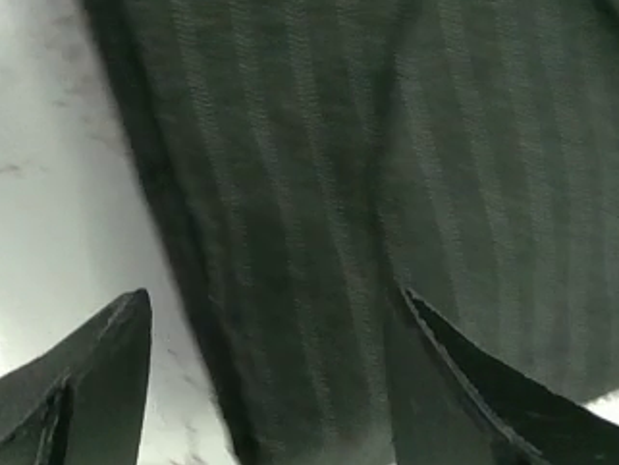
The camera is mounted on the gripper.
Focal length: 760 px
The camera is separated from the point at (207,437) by 22 centimeters.
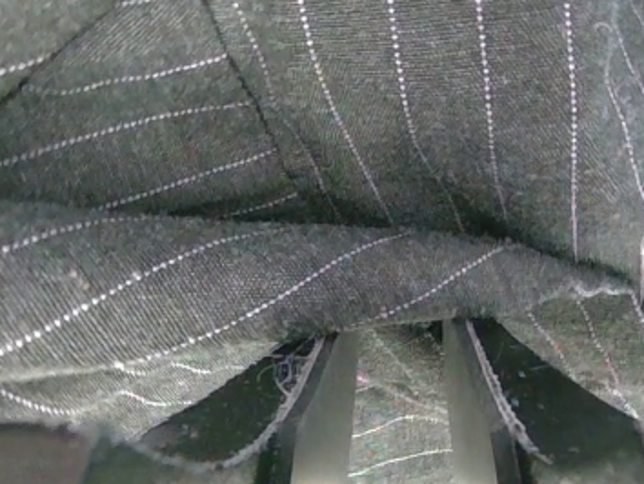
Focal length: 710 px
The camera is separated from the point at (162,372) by 13 centimeters.
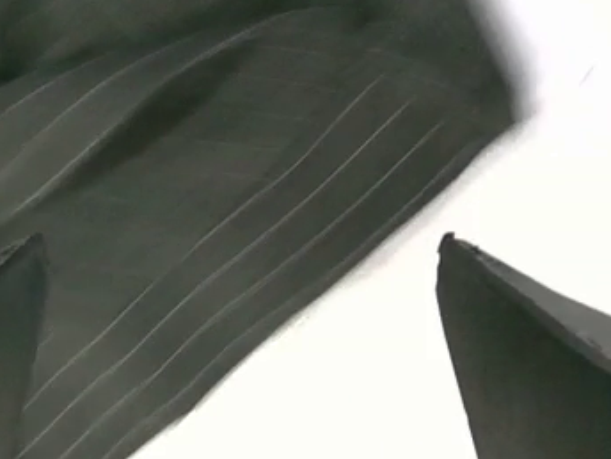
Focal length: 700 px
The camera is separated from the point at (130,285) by 26 centimeters.
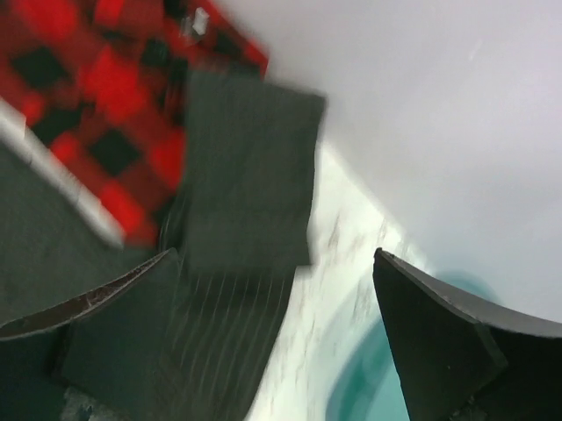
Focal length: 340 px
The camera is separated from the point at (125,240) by 29 centimeters.
